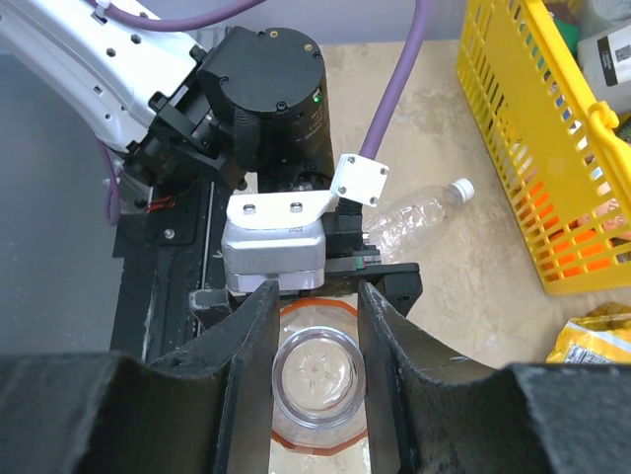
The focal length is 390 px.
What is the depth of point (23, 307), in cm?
52.4
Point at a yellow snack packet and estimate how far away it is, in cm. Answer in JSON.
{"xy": [592, 341], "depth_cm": 44.3}
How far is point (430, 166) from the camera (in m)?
0.570
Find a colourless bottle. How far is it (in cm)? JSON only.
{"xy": [414, 216], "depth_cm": 54.7}
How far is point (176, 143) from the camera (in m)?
0.276
